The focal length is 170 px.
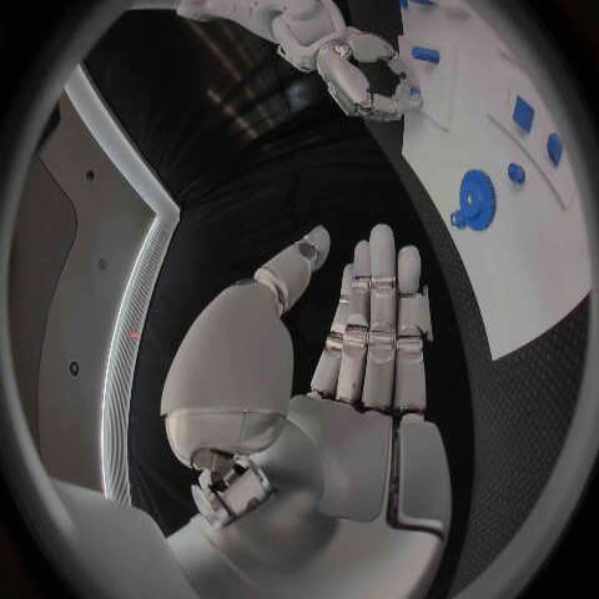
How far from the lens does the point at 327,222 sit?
70.1 cm

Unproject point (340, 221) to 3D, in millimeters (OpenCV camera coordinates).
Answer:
(159, -263, 678)

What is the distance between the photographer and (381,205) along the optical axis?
2.040 feet

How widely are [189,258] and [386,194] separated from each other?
4.199ft

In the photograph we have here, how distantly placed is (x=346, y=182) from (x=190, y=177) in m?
1.356

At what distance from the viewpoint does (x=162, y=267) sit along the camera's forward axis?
125.8cm

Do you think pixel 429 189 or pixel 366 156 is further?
pixel 366 156

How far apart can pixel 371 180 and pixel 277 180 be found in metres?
0.539

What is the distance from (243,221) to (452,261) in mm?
977

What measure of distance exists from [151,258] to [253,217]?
119.7 cm

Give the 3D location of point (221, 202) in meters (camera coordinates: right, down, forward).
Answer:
(-0.600, -0.575, 1.099)

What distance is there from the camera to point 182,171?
111.5 cm

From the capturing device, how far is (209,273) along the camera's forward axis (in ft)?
3.019

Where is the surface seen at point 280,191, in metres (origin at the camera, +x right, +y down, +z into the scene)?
(-0.125, -0.486, 0.878)

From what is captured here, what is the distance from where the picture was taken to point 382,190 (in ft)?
2.092

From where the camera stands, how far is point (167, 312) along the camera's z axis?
40.13 inches

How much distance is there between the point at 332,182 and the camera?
0.755 metres

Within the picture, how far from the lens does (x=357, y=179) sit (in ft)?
2.314

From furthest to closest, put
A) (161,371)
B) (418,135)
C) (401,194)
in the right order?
(161,371) → (401,194) → (418,135)

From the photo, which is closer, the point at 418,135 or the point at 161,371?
the point at 418,135

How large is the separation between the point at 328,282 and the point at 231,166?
110.6 cm

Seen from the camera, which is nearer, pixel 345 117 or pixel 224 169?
pixel 345 117

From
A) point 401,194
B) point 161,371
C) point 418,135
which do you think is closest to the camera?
point 418,135
